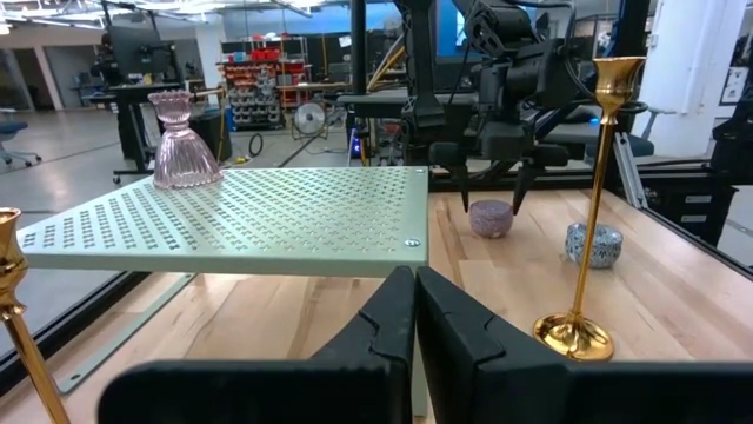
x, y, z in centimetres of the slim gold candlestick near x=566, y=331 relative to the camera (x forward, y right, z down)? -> (33.3, 16.4, 10.1)
